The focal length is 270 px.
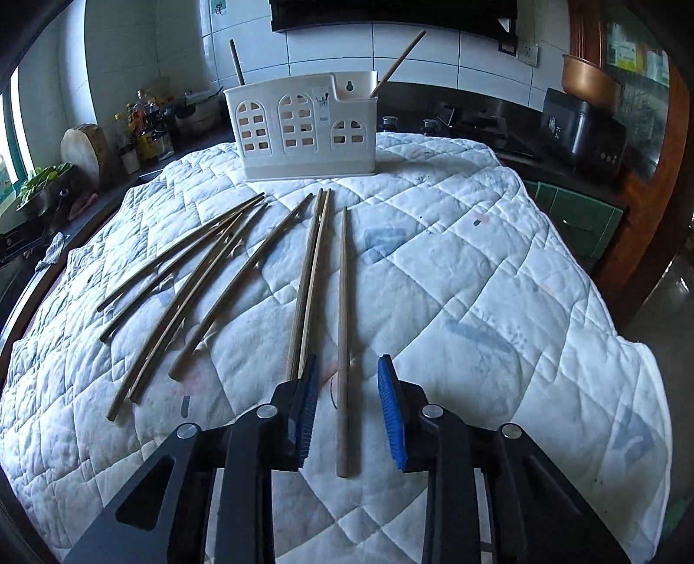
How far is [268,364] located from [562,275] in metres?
0.262

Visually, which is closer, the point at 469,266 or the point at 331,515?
the point at 331,515

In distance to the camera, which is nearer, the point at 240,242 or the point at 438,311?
the point at 438,311

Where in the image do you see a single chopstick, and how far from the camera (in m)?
(344, 330), 0.170 m

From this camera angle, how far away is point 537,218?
0.253 metres

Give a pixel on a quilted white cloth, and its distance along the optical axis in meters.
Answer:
[456, 269], 0.204 meters

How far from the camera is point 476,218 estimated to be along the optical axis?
25.5 centimetres

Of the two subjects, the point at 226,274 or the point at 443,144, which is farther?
the point at 443,144

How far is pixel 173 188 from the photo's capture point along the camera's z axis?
37.7 centimetres

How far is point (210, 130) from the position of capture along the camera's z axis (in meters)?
0.817

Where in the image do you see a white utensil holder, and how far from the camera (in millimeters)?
(304, 130), 283 millimeters

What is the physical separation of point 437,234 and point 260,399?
0.202m

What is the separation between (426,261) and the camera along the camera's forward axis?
0.212m

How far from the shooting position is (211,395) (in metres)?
0.140

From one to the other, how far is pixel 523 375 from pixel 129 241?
450mm

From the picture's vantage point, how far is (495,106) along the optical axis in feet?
2.430

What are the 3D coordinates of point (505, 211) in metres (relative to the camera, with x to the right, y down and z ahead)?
(0.189, -0.100, 0.265)

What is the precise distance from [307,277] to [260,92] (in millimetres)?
246

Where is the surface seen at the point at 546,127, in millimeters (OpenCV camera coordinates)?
(658, -551, 554)

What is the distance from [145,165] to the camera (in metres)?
0.679
